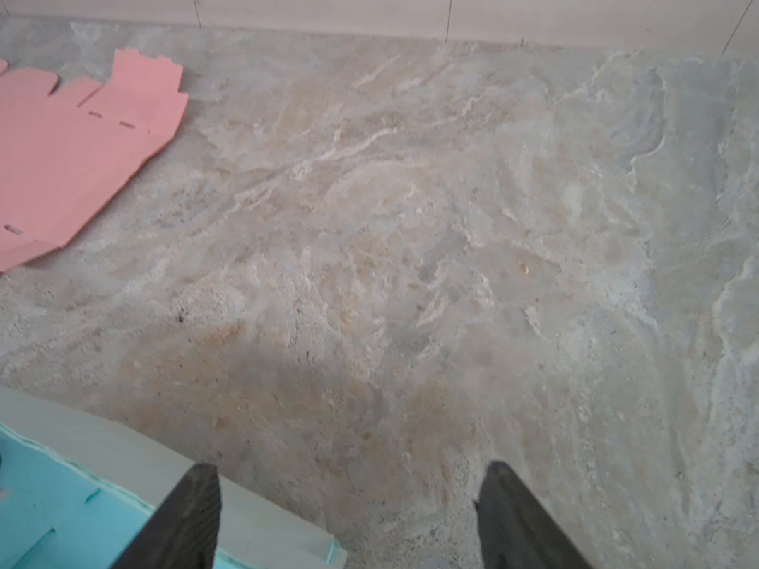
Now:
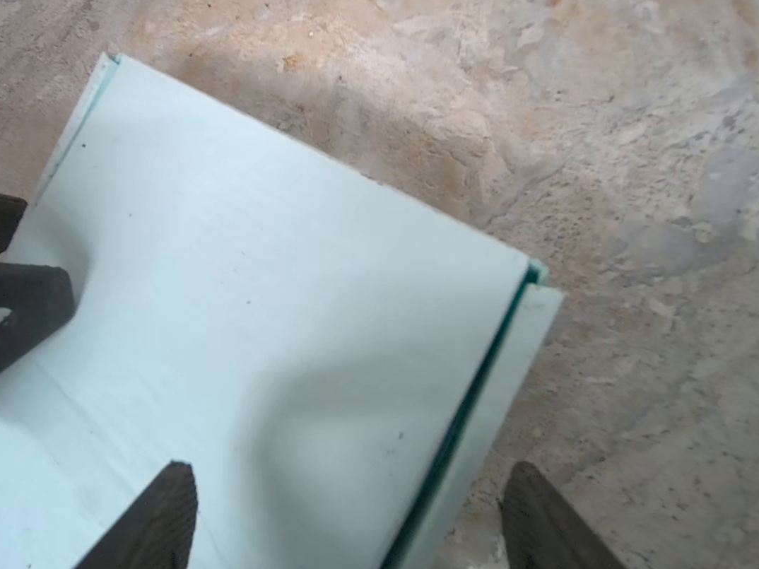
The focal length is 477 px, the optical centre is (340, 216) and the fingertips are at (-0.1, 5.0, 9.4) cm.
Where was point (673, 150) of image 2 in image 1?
[406, 542]
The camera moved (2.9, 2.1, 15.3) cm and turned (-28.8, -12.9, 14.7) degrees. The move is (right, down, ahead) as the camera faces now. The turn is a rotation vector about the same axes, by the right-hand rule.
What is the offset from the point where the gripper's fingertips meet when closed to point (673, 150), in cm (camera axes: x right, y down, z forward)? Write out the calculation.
Match in image 1: (406, 542)
Lens distortion: small
Without the rotation = (406, 542) rotated by (28.8, 12.9, -14.7) degrees = (545, 238)
Shift in x = 545 - 673 = -128 px
Pixels from centre = 545 - 340 = 205 px
Depth = (focal length * move right - pixels from centre * move ahead) / shift = (477 * 2.9 - 205 * 15.3) / (-128) = (1383.3 - 3136.5) / (-128) = -1753.2 / (-128) = 13.7 cm
Right of the camera = (x - centre x) * depth / focal length = (673 - 340) * 13.7 / 477 = 9.6 cm
Down from the camera = (y - centre y) * depth / focal length = (150 - 216) * 13.7 / 477 = -1.9 cm
Offset = (right, down, depth) - fingertips = (9.6, -1.9, 13.7) - (-0.1, 5.0, 9.4) = (9.7, -6.9, 4.3) cm
Is that point where the fingertips would close? no
